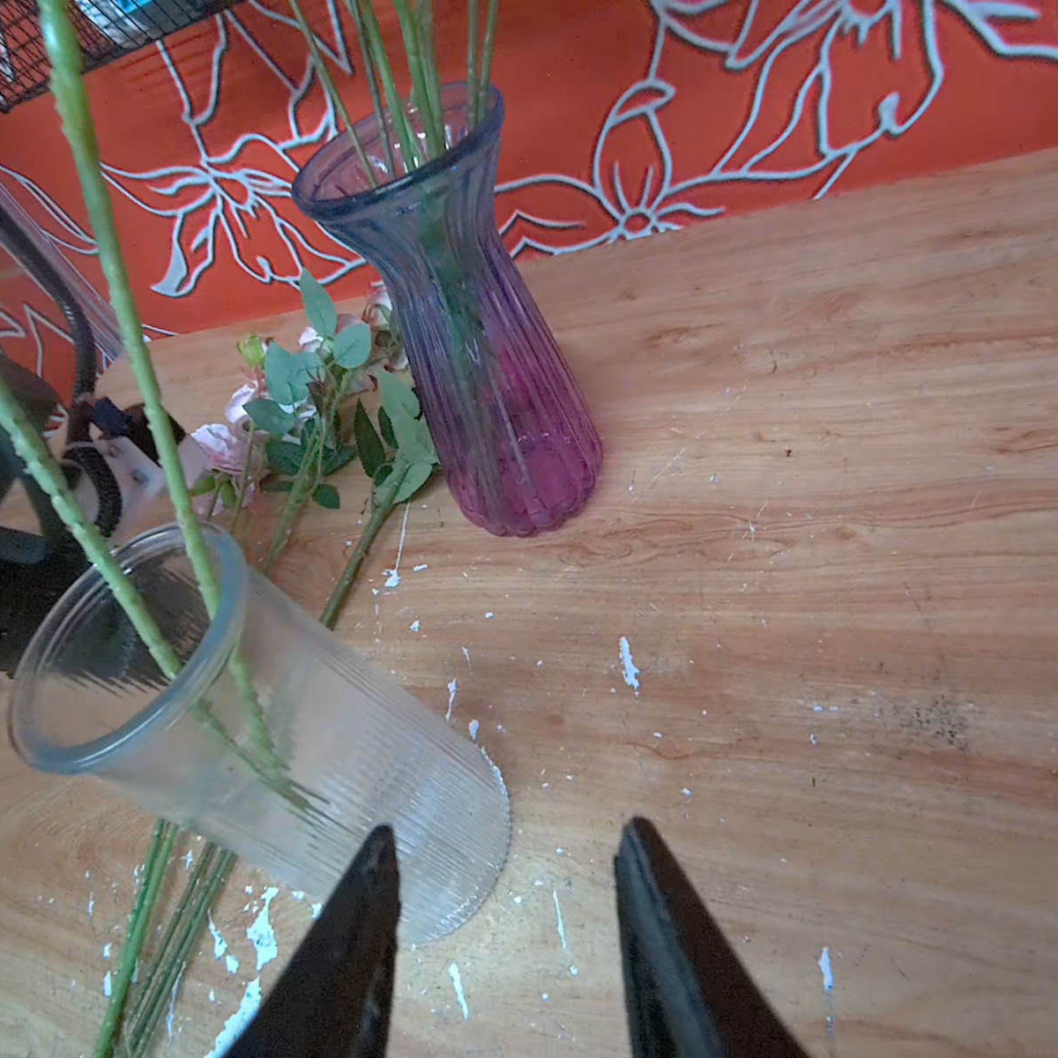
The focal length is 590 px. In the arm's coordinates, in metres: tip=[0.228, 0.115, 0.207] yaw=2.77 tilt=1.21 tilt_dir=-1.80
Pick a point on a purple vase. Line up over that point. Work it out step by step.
Purple vase: pixel (505, 409)
Where the gripper would land: (675, 977)
Error right in the image ≈ -0.037 m
Error up in the image ≈ 0.232 m
Image right, in the arm's axes = (cos(yaw), sin(yaw)) = (cos(2.77), sin(2.77)) = (-0.932, 0.363)
Image up, in the arm's axes = (-sin(yaw), cos(yaw)) = (-0.363, -0.932)
Move = error right · image right + error up · image up = -0.037 · (-0.932, 0.363) + 0.232 · (-0.363, -0.932) = (-0.050, -0.230) m
New position = tip + move = (0.228, 0.115) + (-0.050, -0.230) = (0.178, -0.115) m
Distance to move = √((-0.050)² + (-0.230)²) = 0.235 m
Lined up before moving (within 0.02 m)? 0.235 ≥ 0.02, so no
